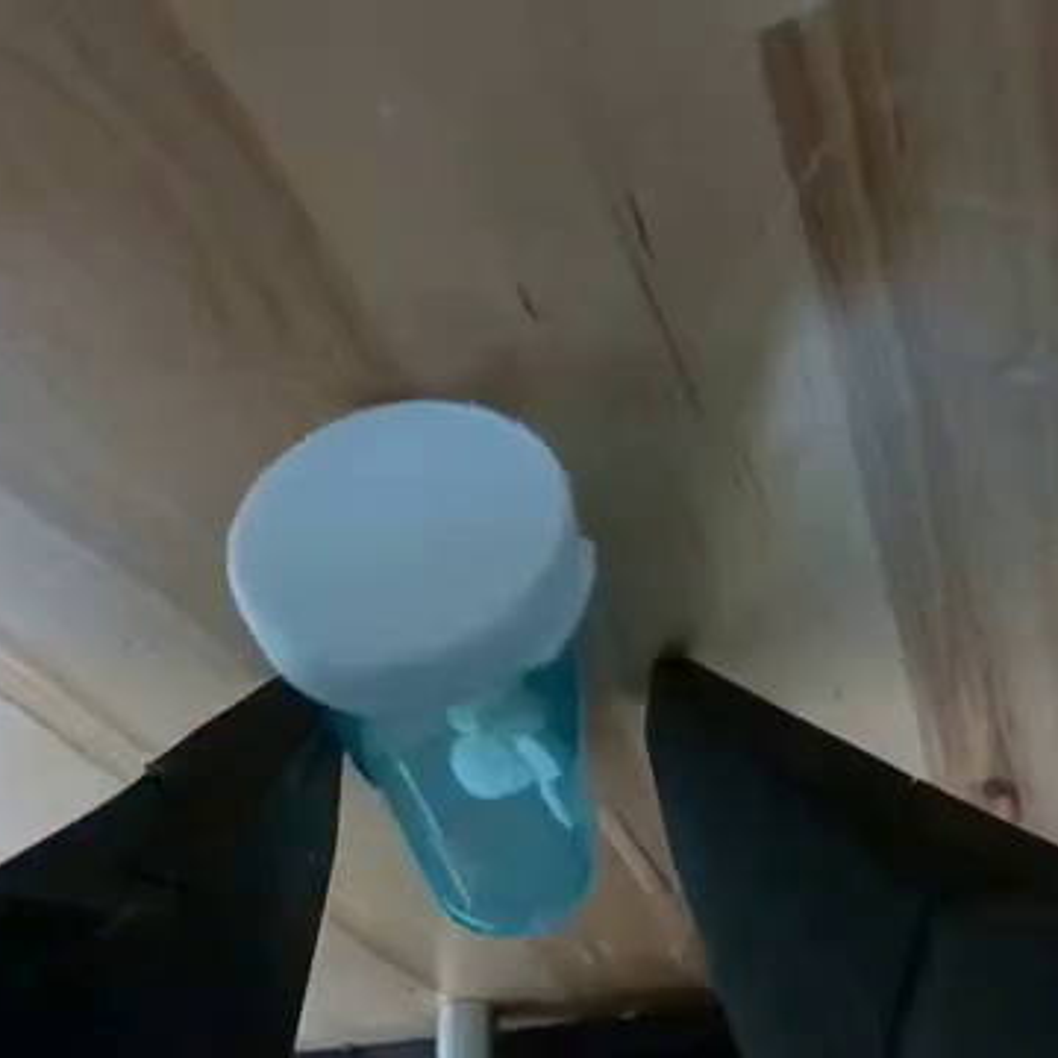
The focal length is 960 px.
Can the hand, opened 70 millimeters, get around the pale cap? Answer yes or no.

Yes

depth of the pale cap
Report lengths in millimetres.

79 millimeters

